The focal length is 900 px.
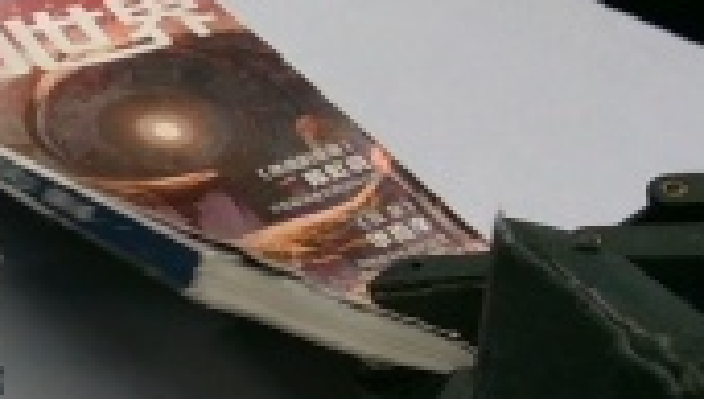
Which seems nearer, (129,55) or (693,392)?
(693,392)

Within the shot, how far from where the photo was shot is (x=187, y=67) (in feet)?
1.117

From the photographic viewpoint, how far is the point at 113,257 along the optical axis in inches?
10.22

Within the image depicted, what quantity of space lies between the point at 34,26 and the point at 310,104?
11.2cm

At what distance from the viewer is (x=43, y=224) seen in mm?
262

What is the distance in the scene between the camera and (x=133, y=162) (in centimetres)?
28.9

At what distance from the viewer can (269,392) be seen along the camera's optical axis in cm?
23.8

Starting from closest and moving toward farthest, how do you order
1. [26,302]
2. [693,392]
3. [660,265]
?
[693,392] < [660,265] < [26,302]

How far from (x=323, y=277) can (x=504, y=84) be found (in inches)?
7.64

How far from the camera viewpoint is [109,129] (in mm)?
301

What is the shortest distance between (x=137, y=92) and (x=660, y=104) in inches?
10.10

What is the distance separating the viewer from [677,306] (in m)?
0.088

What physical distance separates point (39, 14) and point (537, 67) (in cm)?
23.8

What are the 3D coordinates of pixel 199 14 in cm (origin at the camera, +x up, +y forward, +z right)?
(7.8, 37.2, -6.4)

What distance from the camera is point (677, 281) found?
20.2cm

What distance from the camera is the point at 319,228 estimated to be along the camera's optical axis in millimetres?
289

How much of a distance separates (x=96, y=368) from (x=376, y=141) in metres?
0.147

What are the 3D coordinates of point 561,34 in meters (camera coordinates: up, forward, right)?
(0.085, 0.500, 0.104)

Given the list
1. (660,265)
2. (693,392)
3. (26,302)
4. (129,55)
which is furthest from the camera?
(129,55)

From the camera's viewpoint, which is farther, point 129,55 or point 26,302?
point 129,55

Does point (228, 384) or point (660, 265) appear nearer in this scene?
point (660, 265)

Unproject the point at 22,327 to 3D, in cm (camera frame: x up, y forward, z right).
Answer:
(-3.4, 22.7, -8.8)
